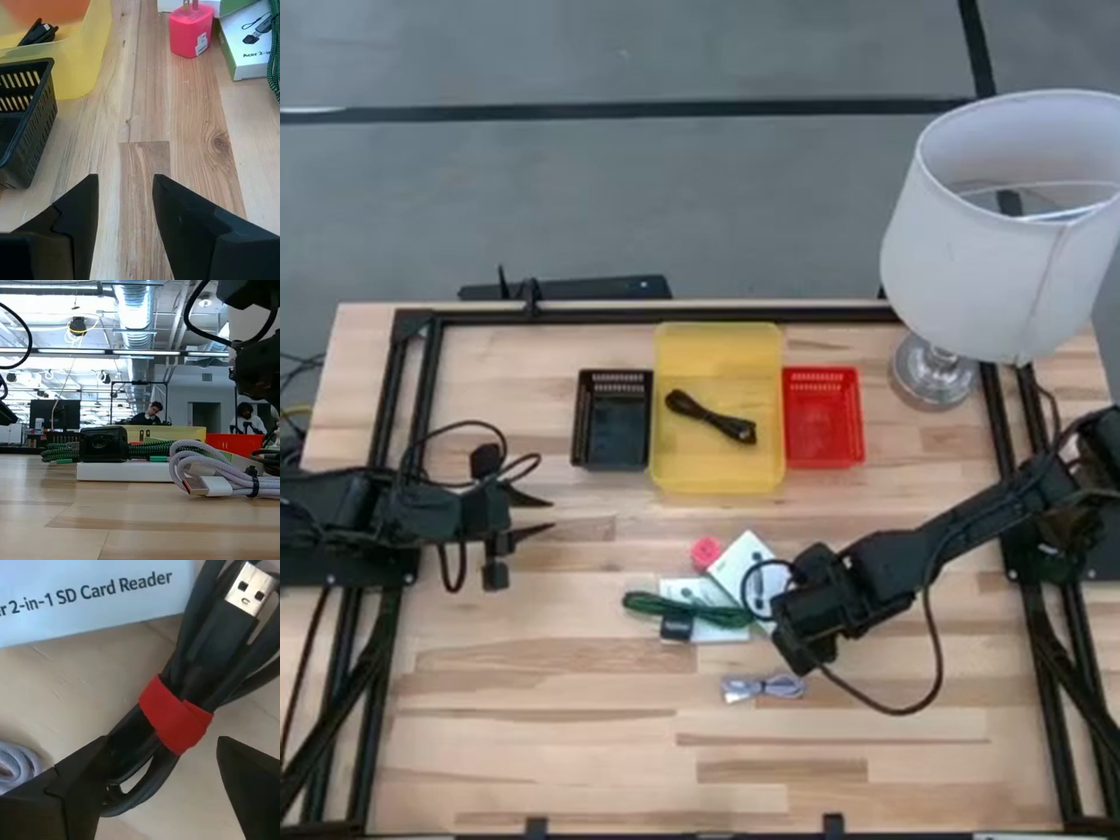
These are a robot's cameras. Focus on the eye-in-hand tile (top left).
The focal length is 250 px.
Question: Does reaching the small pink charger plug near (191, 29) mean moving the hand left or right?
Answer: right

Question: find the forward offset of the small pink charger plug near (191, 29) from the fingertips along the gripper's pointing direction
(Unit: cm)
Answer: 15.8 cm

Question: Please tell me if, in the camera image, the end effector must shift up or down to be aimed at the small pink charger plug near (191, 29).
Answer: up

